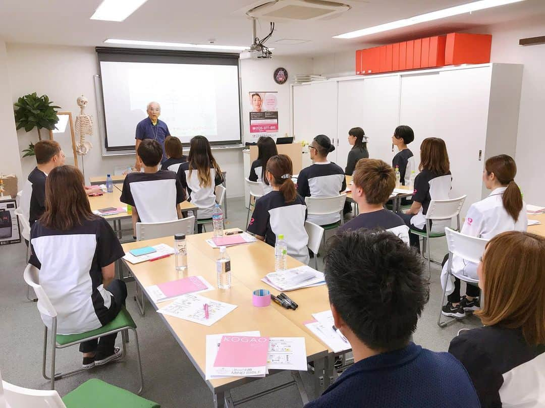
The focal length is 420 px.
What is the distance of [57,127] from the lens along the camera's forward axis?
21.9ft

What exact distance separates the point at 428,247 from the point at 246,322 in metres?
2.85

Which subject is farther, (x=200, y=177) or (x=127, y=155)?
(x=127, y=155)

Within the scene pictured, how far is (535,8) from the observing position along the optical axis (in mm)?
4875

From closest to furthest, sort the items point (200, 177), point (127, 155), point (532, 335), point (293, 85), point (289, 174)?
point (532, 335) < point (289, 174) < point (200, 177) < point (127, 155) < point (293, 85)

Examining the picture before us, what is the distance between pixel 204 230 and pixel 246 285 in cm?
354

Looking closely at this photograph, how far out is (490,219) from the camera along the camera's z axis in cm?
305

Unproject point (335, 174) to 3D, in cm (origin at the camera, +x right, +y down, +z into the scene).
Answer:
(68, -32, 457)

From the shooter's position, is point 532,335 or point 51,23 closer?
point 532,335

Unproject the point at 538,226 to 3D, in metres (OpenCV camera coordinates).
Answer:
(2.16, 0.18, 3.45)

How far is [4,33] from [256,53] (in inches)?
140

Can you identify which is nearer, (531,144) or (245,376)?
(245,376)

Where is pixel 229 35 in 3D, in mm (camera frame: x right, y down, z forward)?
(-611, -2386, 5988)

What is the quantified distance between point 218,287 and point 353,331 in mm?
1411

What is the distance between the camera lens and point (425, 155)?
4297 millimetres

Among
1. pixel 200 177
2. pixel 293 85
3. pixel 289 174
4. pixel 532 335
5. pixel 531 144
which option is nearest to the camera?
pixel 532 335

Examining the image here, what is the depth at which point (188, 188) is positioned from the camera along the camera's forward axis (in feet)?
16.4

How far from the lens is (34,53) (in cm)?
652

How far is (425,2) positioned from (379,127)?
298 cm

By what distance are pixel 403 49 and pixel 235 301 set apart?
18.1 feet

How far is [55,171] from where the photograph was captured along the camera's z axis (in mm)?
2355

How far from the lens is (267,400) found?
250 centimetres

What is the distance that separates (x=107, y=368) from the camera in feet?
9.35
